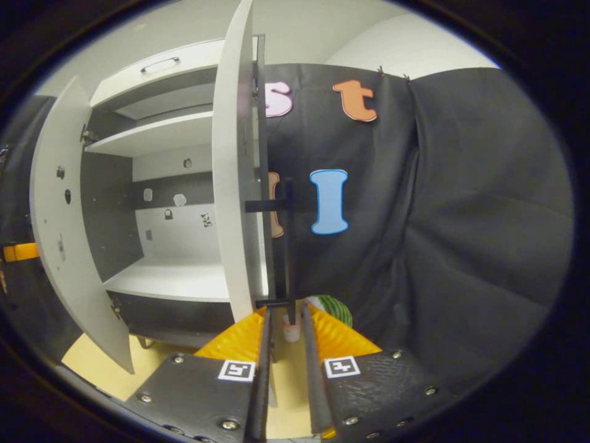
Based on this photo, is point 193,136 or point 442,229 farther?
point 442,229

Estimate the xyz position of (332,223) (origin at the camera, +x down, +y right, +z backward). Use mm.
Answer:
(8, 135, -696)

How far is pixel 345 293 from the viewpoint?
0.76 meters

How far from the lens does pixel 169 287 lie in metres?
0.40

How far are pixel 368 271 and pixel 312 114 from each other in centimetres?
73.0

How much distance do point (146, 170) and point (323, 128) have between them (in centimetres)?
66.6

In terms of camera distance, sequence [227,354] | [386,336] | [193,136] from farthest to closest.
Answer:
[386,336] > [193,136] > [227,354]

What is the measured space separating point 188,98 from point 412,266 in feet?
3.49

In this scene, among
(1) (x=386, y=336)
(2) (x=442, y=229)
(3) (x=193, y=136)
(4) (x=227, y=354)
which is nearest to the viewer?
(4) (x=227, y=354)

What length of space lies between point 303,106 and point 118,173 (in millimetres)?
705

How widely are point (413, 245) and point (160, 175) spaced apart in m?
1.02

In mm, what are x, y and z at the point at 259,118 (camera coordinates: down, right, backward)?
(-180, -52, -264)

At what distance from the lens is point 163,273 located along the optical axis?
0.47 m

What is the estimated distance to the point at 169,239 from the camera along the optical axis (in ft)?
1.97

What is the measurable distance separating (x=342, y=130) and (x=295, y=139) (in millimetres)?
193

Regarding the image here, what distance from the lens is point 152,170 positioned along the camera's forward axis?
0.54 meters

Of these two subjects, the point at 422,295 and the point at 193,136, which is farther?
the point at 422,295

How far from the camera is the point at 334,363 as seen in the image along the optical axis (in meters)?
0.06

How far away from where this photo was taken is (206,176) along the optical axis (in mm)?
599

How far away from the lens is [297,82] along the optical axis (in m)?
0.62

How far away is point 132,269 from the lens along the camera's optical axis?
45.9 cm

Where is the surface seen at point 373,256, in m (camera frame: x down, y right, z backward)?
(0.158, 0.321, -0.754)
